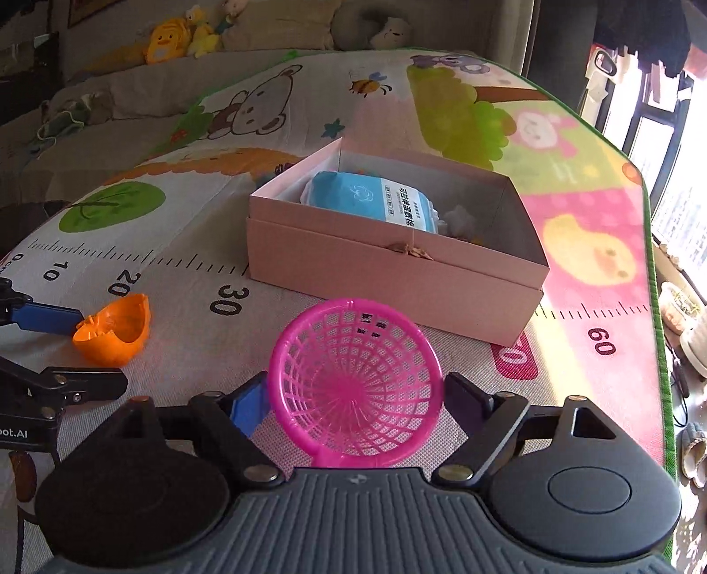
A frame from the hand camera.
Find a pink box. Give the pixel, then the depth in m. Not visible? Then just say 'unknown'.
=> 397,261, 0.195 metres
